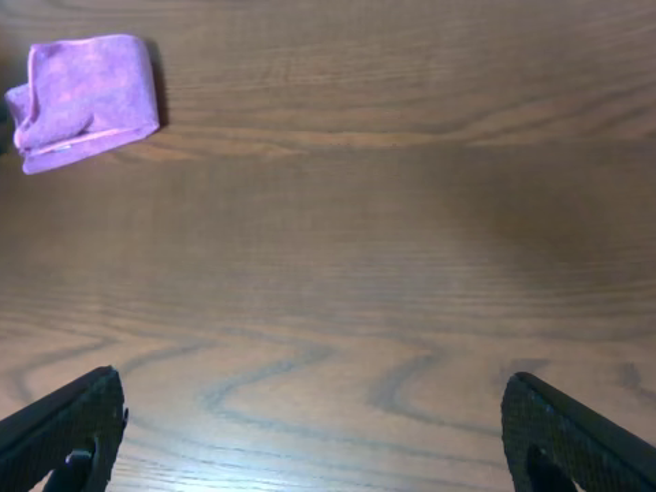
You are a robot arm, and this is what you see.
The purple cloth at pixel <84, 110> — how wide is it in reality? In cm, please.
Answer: 14.8 cm
